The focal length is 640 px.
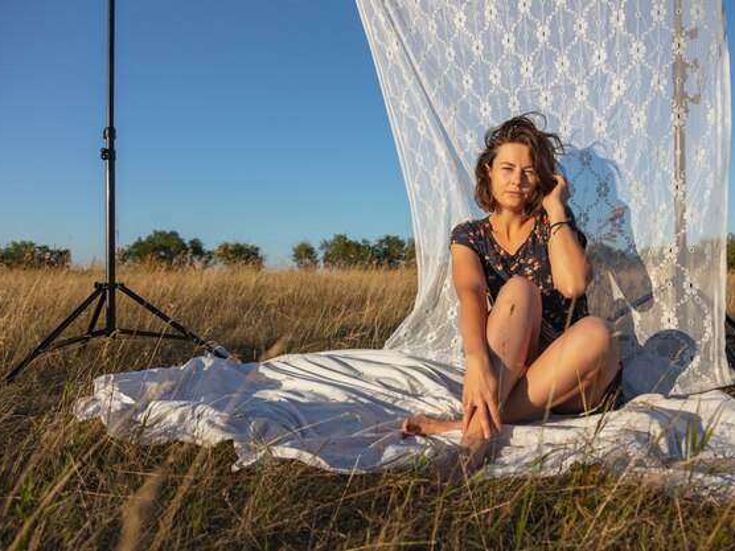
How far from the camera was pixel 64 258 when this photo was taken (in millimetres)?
6776

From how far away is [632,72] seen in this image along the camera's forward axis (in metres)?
2.83

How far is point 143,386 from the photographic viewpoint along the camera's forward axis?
2.49 m

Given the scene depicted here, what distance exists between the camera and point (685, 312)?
108 inches

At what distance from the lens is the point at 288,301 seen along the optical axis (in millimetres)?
5527

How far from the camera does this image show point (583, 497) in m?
1.60

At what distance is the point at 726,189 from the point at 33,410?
2.89m

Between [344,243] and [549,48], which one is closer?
[549,48]

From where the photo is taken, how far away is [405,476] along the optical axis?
5.69 ft

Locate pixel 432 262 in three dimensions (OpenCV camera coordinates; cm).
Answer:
(35, -7, 340)

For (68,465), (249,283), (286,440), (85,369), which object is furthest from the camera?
(249,283)

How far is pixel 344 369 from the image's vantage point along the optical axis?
3.06 m

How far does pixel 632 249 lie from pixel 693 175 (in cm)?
41

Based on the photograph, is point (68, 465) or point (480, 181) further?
point (480, 181)

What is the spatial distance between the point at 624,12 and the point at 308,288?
3.87 metres

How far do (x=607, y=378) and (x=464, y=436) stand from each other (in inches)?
24.4

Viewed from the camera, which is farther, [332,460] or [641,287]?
[641,287]

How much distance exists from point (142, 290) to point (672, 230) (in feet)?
14.6

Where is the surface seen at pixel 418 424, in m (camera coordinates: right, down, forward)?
(0.17, 0.51, 2.17)

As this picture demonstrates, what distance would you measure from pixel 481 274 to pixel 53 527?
1.71m

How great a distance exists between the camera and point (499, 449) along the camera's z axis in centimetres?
202

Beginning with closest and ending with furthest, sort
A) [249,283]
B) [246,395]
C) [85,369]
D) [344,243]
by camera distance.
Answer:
1. [246,395]
2. [85,369]
3. [249,283]
4. [344,243]

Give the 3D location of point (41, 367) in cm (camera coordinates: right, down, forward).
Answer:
(-158, 45, 311)
